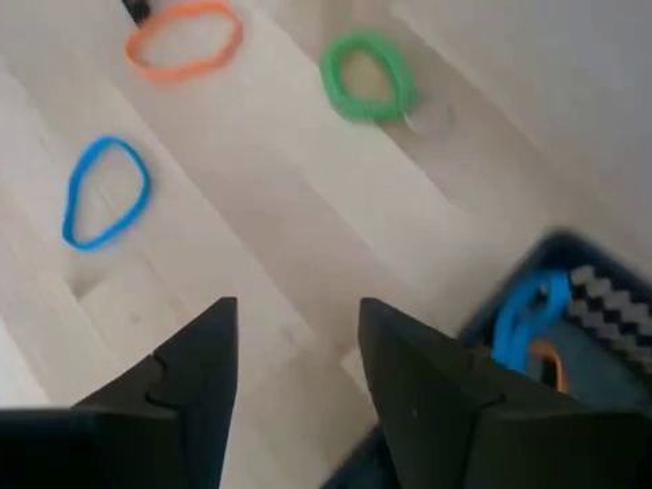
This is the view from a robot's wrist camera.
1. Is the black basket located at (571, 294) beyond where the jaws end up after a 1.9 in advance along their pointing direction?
yes
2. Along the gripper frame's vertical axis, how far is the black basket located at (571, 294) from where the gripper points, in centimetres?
down by 2.6 cm
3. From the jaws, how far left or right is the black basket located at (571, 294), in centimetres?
right by 11.5 cm
